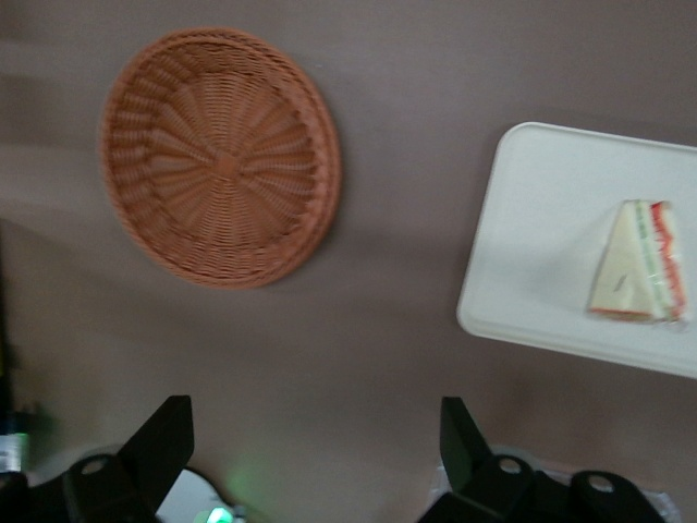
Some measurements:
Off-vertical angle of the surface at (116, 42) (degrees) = 90°
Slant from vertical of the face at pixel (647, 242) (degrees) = 89°
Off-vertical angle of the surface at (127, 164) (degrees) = 35°
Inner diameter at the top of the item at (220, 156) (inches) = 11 inches
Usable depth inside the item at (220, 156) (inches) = 2 inches
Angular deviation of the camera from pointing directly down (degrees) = 17°
